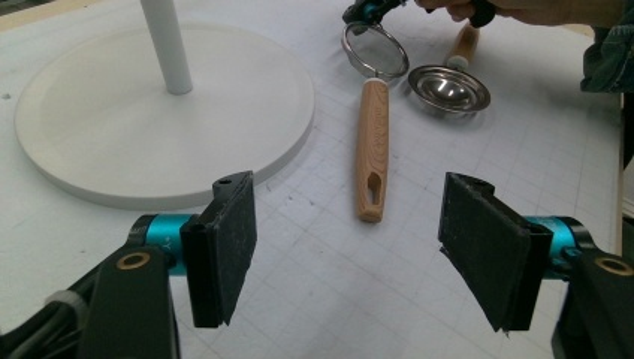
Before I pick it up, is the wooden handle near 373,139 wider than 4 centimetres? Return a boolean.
False
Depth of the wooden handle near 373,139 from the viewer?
23.0 centimetres
